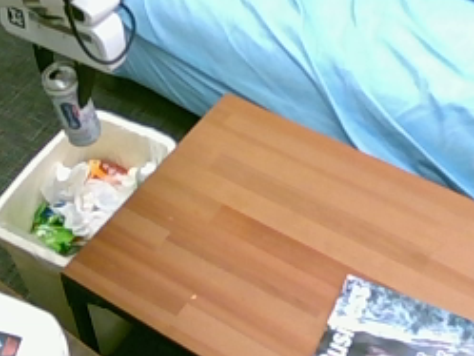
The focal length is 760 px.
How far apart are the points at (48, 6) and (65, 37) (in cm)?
6.3
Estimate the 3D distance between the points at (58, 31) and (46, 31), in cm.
2.2
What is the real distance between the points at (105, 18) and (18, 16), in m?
0.147
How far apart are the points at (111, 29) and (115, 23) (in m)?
0.011
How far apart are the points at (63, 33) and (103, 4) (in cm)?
8.5
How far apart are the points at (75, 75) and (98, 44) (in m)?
0.099
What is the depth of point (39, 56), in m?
1.087
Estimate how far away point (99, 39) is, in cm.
97.5
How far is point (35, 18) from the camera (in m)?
1.029
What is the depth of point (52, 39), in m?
1.036
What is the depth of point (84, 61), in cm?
104.4
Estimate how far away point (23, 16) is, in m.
1.040
